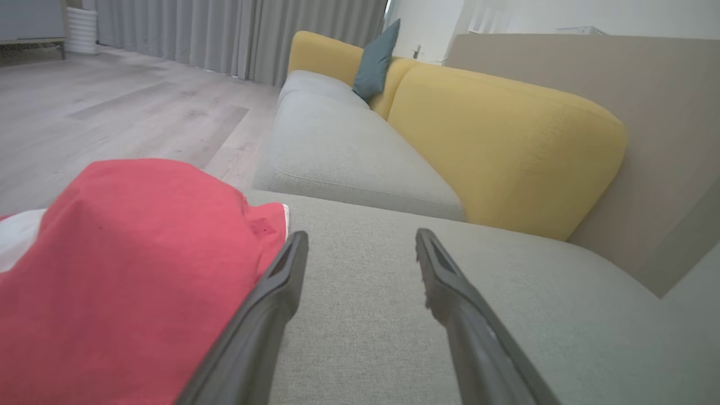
* **viewer distance to the point at (193, 16):** 9.3 ft
* **range the point at (379, 225) to the point at (196, 61):** 12.0 ft
* **d_depth(the point at (226, 46), the point at (614, 121)):** 7.8 ft
* **point-to-point distance the point at (289, 72)–the point at (248, 13):** 3.3 ft
* **proximity winner the point at (289, 72) vs the point at (196, 61):** the point at (289, 72)
* **Euclidean distance the point at (614, 121) to the point at (193, 16):** 12.3 ft
